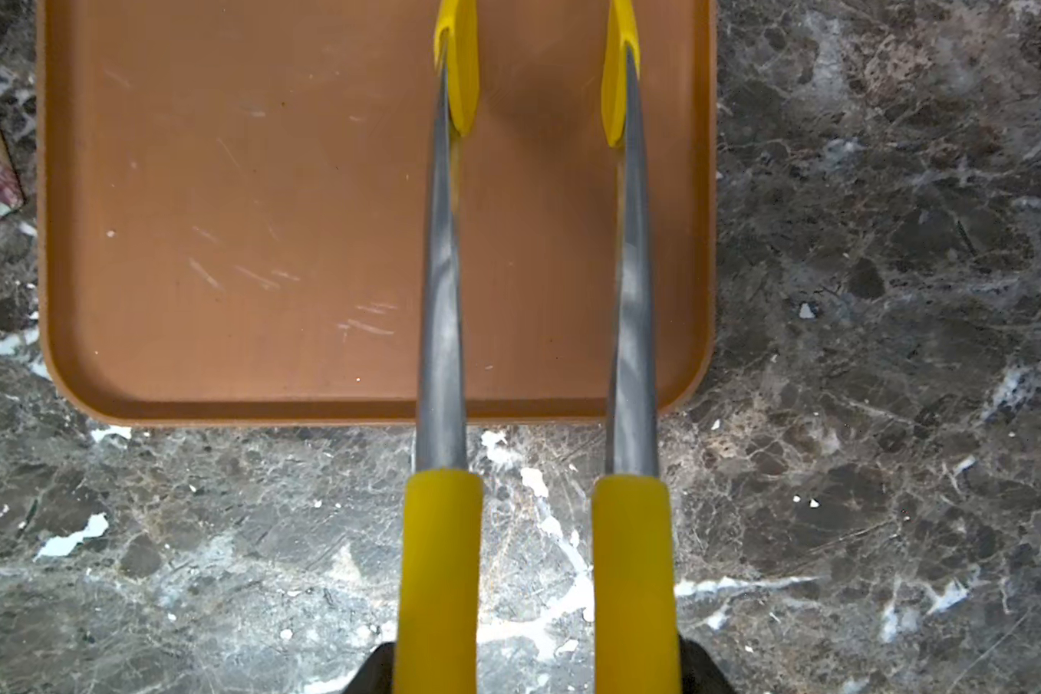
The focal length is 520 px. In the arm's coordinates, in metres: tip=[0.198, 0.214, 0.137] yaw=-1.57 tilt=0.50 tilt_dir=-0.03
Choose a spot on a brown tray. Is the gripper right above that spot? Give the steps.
Brown tray: pixel (239, 82)
Spot straight below the gripper: (529, 504)
Offset right in the image ≈ -0.123 m
Offset up in the image ≈ 0.165 m
Image right, in the arm's axes = (cos(yaw), sin(yaw)) = (cos(-1.57), sin(-1.57)) = (0.001, -1.000)
Image up, in the arm's axes = (-sin(yaw), cos(yaw)) = (1.000, 0.001)
Move = offset right × image right + offset up × image up = -0.123 × (0.001, -1.000) + 0.165 × (1.000, 0.001) = (0.165, 0.123) m
New position = tip + move = (0.198, 0.214) + (0.165, 0.123) = (0.363, 0.337) m
Length of the move = √(0.165² + 0.123²) = 0.206 m
Lined up (within 0.02 m)? 0.206 ≥ 0.02, so no
